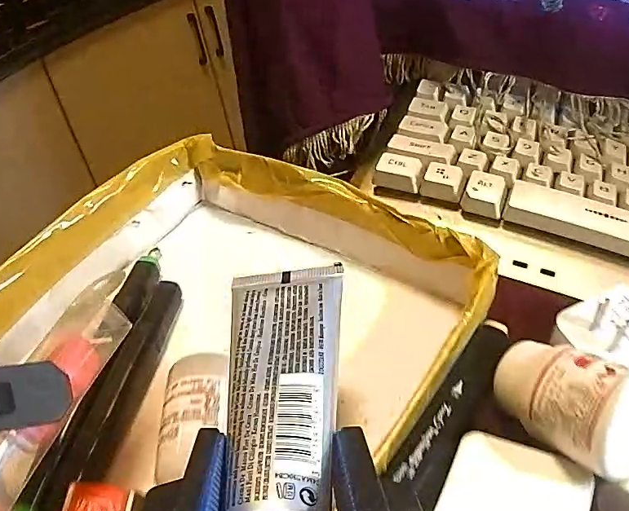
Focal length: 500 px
Check: the silver tube at pixel [286, 398] nearer than 20 cm to camera?
Answer:
yes
Is point [37, 469] farther from the camera than point [485, 46], or is it the other way around?
Answer:
The farther one is point [485, 46].
What is the distance between the camera and point [359, 155]?
Answer:
That's 29.8 cm.
Which is nearer to the camera, would you say: point [388, 398] or point [437, 56]?
Answer:
Point [388, 398] is closer.
what's the real distance point [517, 265] to the silver tube at pixel [286, 398]
Answer:
My estimate is 16.2 cm.
Estimate how far from the lens point [527, 62] is.
Answer:
The depth is 26.4 cm.
